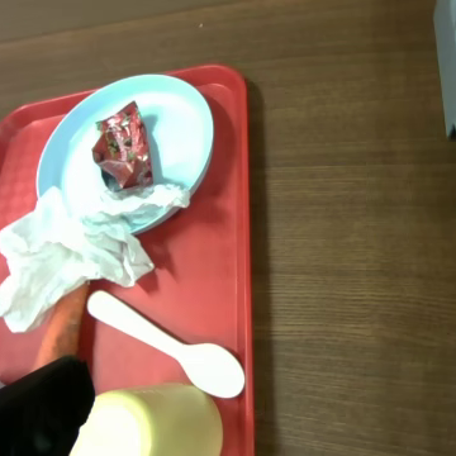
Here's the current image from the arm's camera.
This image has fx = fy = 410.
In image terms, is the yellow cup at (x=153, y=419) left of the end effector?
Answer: Yes.
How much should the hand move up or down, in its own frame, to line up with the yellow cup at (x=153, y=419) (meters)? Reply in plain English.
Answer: In the gripper frame, the vertical correction needed to align with the yellow cup at (x=153, y=419) is 0.117 meters down.
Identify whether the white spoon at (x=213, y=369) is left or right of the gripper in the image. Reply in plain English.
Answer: To bring the tool in line with the white spoon at (x=213, y=369), nudge it left.
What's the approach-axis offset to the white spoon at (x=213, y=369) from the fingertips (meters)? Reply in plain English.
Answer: Depth-wise, along the approach, the white spoon at (x=213, y=369) lies in front of the fingers by 0.154 meters.
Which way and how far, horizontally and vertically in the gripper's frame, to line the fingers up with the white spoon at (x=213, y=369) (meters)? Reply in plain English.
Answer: The sideways and vertical offset from the gripper's axis to the white spoon at (x=213, y=369) is 0.050 meters to the left and 0.144 meters down.
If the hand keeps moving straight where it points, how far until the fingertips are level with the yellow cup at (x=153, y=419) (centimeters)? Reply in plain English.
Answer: The approach-axis offset between the TCP and the yellow cup at (x=153, y=419) is 8.6 centimeters.
